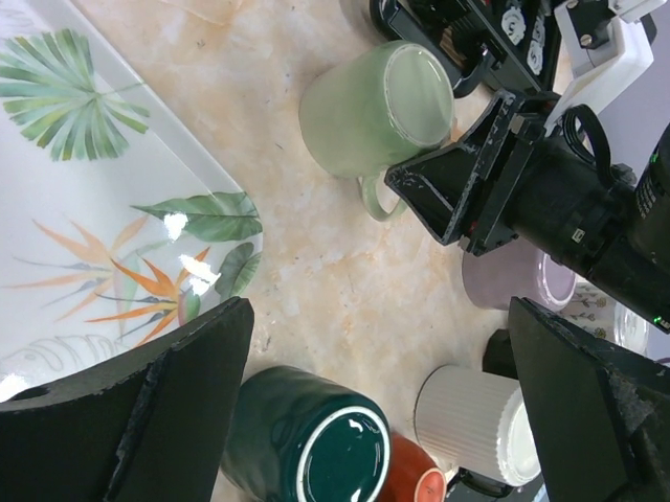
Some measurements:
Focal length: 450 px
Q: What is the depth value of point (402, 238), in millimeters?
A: 417 mm
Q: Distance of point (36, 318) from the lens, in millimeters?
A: 249 mm
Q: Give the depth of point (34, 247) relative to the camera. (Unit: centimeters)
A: 24.9 cm
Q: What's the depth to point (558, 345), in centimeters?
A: 10.4 cm
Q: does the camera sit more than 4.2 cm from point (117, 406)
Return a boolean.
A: True
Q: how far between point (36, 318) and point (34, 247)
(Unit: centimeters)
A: 3.7 cm
